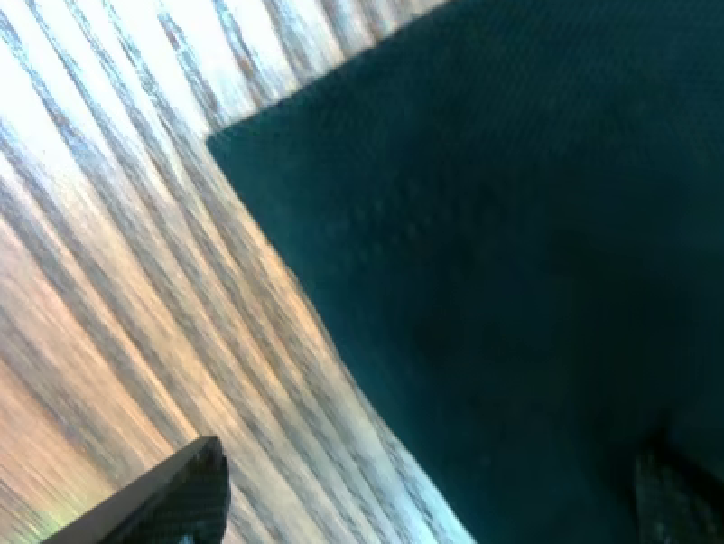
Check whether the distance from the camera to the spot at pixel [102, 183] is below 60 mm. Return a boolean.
false
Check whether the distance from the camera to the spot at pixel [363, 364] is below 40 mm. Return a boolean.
false
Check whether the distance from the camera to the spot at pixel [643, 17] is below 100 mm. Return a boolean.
true
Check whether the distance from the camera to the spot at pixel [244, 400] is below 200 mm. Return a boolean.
true
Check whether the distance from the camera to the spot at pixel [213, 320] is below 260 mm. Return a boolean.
true
